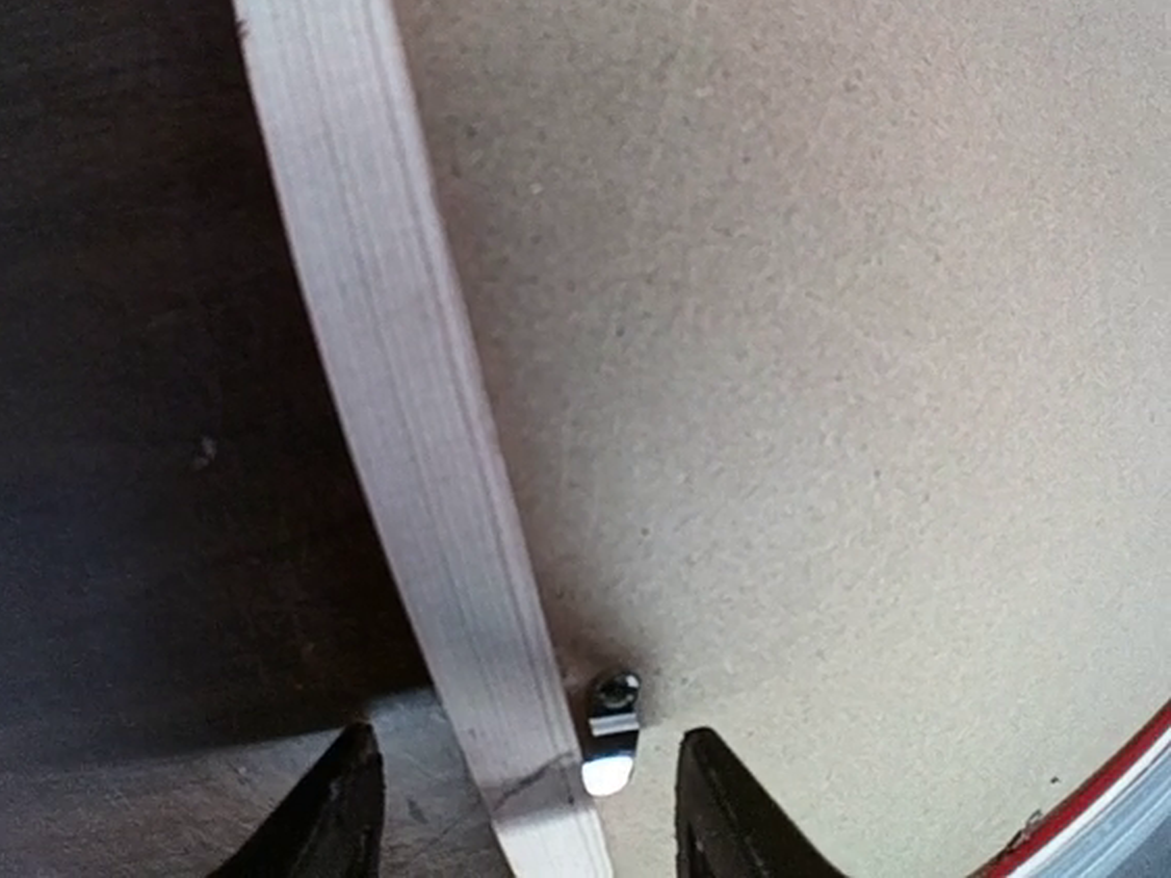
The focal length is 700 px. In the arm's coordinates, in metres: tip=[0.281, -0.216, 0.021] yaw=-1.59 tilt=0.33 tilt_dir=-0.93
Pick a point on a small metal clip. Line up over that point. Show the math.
Small metal clip: at (608, 735)
Going straight down, the gripper lands at: (530, 762)
Gap right in the image: about 0.015 m
Gap up in the image: about -0.004 m
Image right, in the arm's axes = (cos(yaw), sin(yaw)) = (cos(-1.59), sin(-1.59)) = (-0.019, -1.000)
Image up, in the arm's axes = (-sin(yaw), cos(yaw)) = (1.000, -0.019)
Move = gap right * image right + gap up * image up = 0.015 * (-0.019, -1.000) + (-0.004) * (1.000, -0.019) = (-0.004, -0.015) m
Target = tip + move = (0.281, -0.216) + (-0.004, -0.015) = (0.277, -0.231) m
Length of the move = sqrt((-0.004)^2 + (-0.015)^2) = 0.016 m
Lined up already (within 0.02 m)? 0.016 < 0.02, so yes
